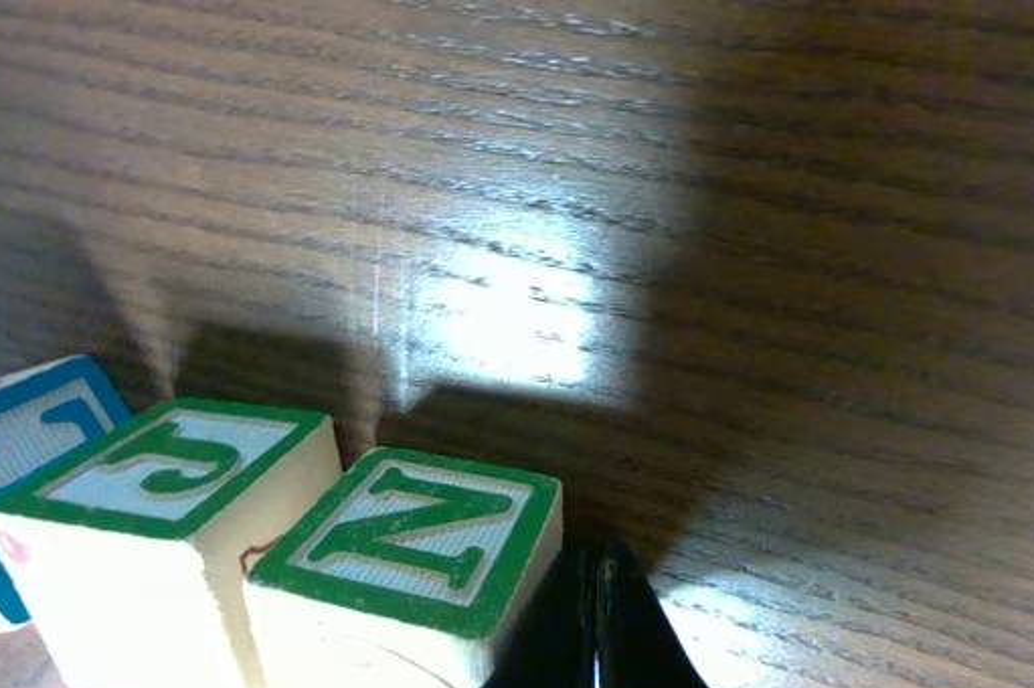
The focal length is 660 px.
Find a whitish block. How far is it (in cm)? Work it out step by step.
Position in the image: (393, 585)
Edges: (247, 587), (533, 587)
Size in the image = 533 - 247 = 286 px
Real size ≈ 3.1 cm
Depth = focal length × real size / size in the image = 660 × 3.1 / 286 = 7.2 cm
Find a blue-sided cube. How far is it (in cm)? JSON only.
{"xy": [33, 413], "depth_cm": 9.0}
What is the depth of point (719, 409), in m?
0.08
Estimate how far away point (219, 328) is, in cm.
9.3
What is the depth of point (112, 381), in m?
0.10
